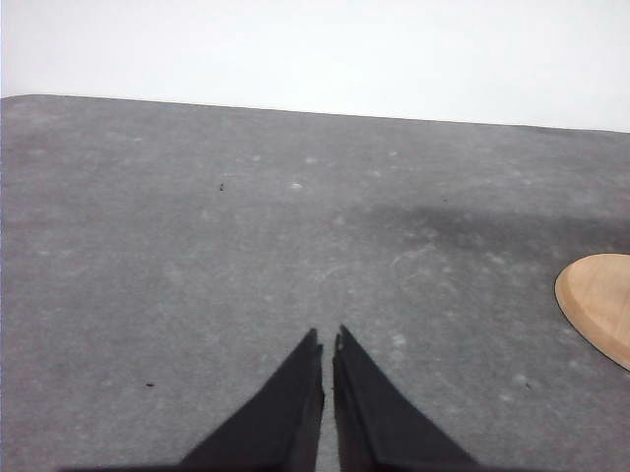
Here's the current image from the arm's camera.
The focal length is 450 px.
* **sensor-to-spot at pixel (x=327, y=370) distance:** 27.0 cm
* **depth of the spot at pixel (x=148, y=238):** 37.3 cm
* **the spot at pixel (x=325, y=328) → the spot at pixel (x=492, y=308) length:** 13.0 cm
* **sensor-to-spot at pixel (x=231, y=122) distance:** 64.2 cm
